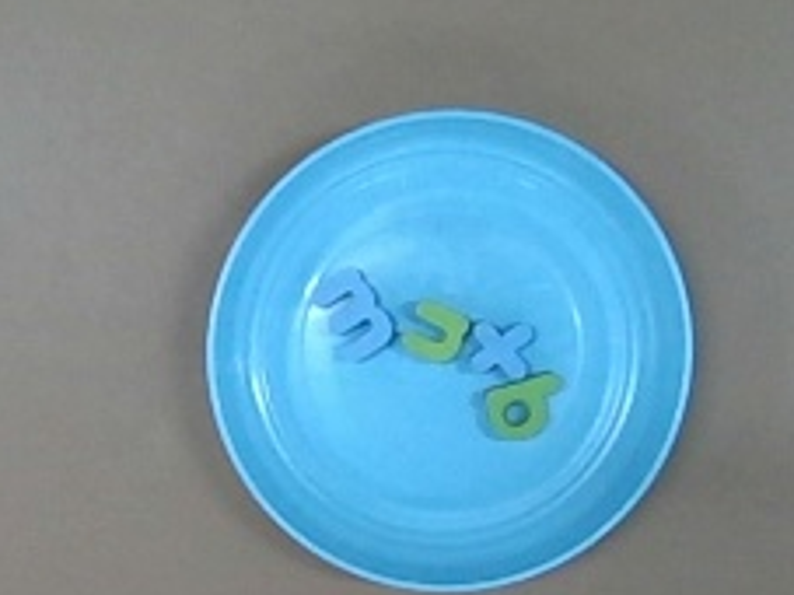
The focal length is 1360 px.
Query: What distance is the blue plate from the camera at in meters? No need to be exact.
Result: About 0.58 m
Query: Does a 0.36 m opening suffice to grasp the blue plate across its width? Return a boolean.
Result: True
